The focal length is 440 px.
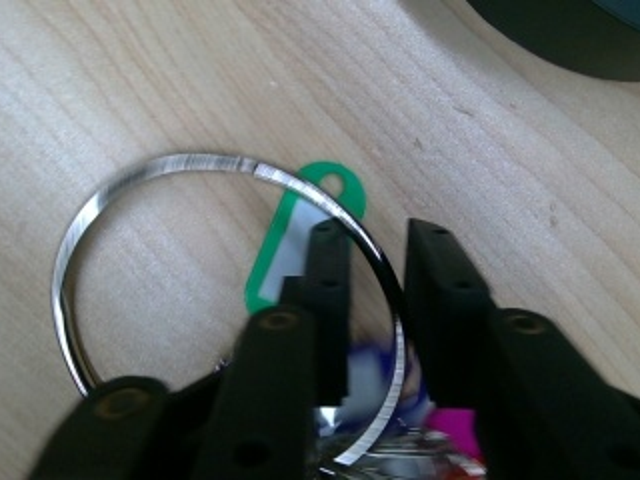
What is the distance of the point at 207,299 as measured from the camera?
119 millimetres

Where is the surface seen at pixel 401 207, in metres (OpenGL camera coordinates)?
(0.023, 0.009, -0.121)

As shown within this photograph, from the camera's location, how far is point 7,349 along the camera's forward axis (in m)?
0.116

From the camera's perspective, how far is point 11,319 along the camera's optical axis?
0.115m

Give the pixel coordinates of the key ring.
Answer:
(117, 191)

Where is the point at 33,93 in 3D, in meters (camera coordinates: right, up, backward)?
(-0.069, 0.036, -0.108)

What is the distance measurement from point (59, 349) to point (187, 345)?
0.033 meters

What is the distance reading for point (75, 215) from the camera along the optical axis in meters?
0.113

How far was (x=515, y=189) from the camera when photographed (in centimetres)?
12.3

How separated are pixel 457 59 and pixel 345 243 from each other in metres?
0.065

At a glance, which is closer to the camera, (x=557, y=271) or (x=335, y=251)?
(x=335, y=251)

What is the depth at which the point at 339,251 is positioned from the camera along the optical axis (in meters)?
0.088

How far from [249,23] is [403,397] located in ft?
0.328

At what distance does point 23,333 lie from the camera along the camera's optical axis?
0.116 metres

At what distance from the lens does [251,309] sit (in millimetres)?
119

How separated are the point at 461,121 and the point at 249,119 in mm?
58

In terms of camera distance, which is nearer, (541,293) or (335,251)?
(335,251)
